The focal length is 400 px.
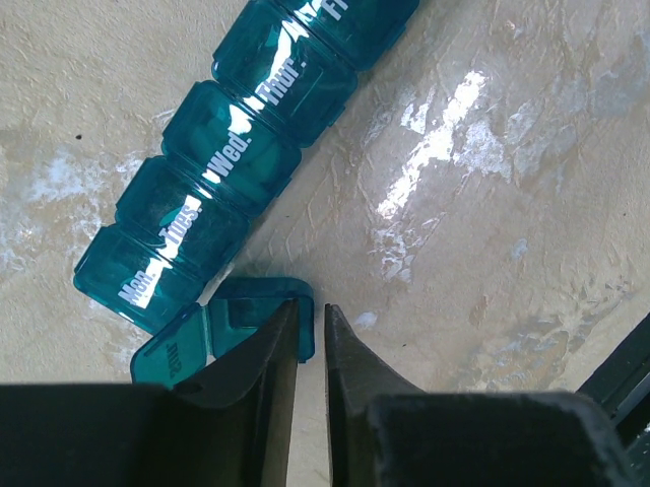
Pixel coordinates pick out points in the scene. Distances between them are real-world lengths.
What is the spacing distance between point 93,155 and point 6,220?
4.4cm

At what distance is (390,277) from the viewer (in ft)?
0.540

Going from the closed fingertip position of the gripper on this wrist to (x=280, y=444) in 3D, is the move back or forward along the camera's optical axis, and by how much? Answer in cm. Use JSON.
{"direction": "back", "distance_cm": 4.9}

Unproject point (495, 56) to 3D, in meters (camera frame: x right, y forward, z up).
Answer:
(0.059, 0.141, 0.069)

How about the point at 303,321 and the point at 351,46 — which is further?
the point at 303,321

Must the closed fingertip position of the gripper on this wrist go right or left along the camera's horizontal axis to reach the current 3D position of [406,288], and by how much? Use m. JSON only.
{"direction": "right", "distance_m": 0.040}

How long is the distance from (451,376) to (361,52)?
5.55 inches

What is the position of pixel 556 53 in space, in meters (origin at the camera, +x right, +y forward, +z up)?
(0.081, 0.142, 0.070)

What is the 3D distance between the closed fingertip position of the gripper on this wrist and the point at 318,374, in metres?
0.044

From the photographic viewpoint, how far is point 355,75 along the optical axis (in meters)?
0.122

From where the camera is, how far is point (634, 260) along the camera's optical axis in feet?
0.549

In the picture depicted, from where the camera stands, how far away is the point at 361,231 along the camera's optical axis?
0.519 ft

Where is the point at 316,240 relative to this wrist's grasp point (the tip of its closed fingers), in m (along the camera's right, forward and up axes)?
(0.002, 0.010, 0.027)

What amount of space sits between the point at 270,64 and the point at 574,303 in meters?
0.158

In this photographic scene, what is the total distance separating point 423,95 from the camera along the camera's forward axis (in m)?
0.144

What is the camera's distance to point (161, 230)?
0.427 ft

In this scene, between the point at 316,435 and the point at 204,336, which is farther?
the point at 316,435

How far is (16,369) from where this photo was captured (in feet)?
0.557

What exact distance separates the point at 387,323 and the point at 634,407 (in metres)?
0.138

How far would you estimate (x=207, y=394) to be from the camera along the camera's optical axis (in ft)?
0.225

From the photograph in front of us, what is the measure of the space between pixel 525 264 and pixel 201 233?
0.426ft

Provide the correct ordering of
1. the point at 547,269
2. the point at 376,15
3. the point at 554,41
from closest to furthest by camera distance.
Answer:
the point at 376,15 → the point at 554,41 → the point at 547,269

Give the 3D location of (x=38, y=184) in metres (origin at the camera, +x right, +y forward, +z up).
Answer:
(-0.111, 0.148, 0.024)

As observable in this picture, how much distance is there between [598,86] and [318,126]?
4.24 inches

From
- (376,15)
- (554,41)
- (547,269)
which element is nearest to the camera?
(376,15)

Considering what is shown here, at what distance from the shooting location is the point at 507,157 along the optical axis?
15.2cm

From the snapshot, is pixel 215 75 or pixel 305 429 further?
pixel 305 429
